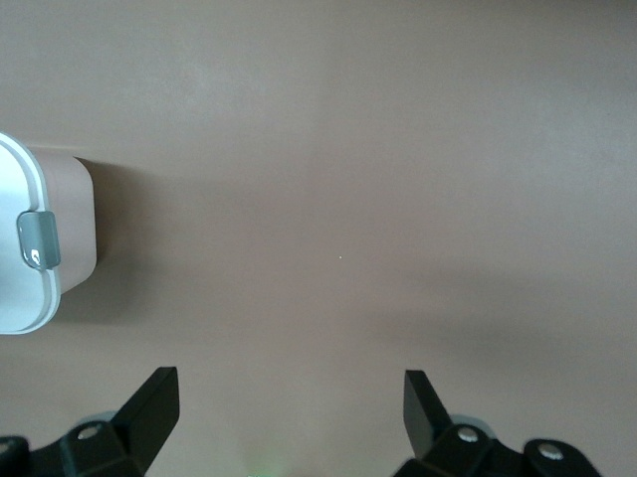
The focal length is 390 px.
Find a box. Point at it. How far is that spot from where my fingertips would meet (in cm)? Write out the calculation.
Where the fingertips would meet: at (295, 380), depth ≈ 16.4 cm
Box: at (50, 238), depth ≈ 44.3 cm
Ahead = object depth − fingertip depth = 44.3 − 16.4 = 27.9 cm
Right of the fingertips ≈ -30.4 cm
Down from the fingertips ≈ -6.1 cm
Distance = √(ahead² + right² + down²) = √(27.9² + (-30.4)² + (-6.1)²) = 41.7 cm
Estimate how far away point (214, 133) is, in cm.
54.2
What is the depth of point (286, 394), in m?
0.618
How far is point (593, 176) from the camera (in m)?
0.525
